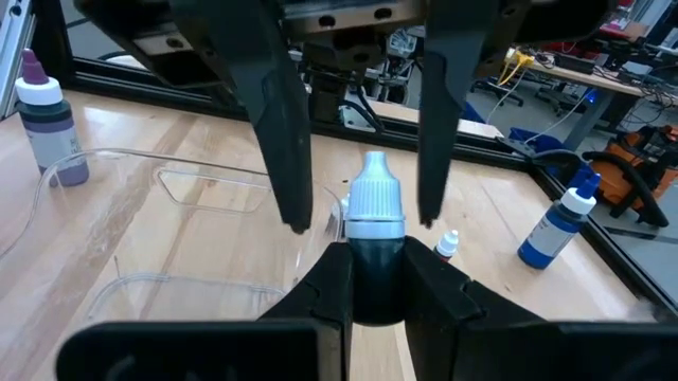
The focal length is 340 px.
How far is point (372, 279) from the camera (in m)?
0.095
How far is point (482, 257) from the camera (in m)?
0.384
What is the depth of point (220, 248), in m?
0.311
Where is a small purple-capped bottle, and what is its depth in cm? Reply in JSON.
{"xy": [43, 106], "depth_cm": 27.9}
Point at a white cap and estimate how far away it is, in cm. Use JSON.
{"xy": [375, 218], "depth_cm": 9.9}
